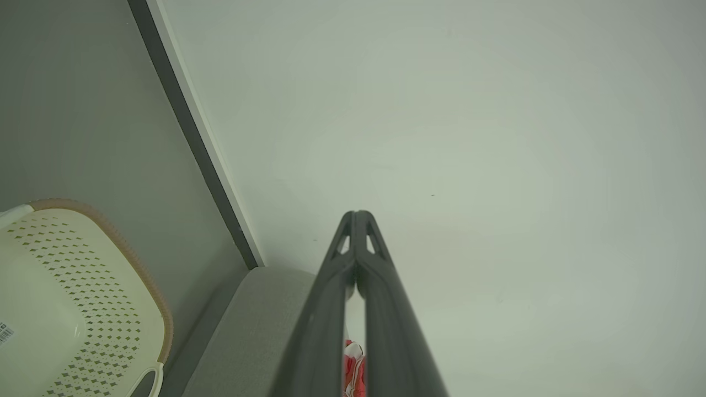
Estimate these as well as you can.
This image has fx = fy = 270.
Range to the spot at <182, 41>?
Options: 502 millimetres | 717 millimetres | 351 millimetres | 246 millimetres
502 millimetres
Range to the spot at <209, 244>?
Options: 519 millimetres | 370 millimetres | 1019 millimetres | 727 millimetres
727 millimetres
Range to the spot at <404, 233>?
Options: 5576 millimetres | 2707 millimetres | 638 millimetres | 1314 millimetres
638 millimetres
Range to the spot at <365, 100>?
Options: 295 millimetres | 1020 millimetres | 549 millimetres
549 millimetres
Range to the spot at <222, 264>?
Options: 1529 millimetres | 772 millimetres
772 millimetres
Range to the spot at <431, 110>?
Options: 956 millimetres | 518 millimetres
518 millimetres
